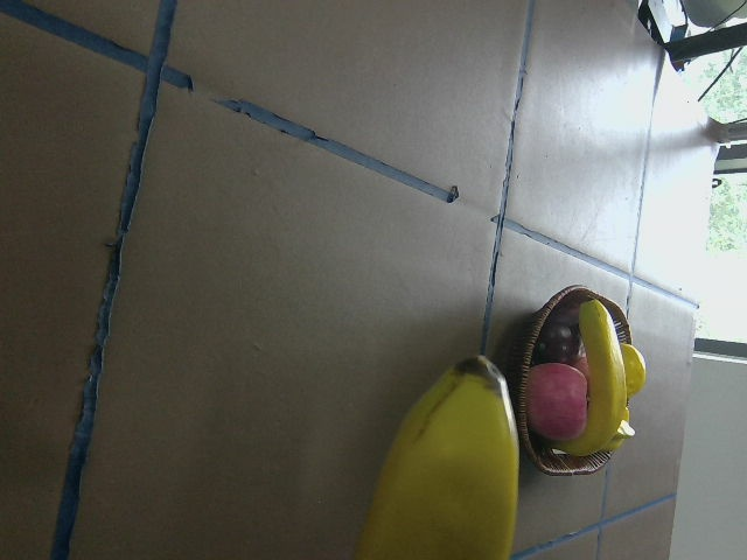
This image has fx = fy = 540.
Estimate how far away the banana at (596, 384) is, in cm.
57.8
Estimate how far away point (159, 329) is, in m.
0.333
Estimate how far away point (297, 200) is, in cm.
40.2
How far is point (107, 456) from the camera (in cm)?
31.4
